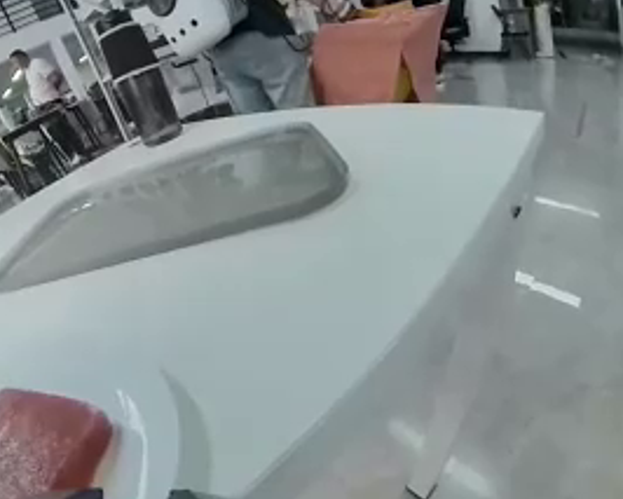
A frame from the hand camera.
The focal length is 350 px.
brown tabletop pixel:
Not in view.
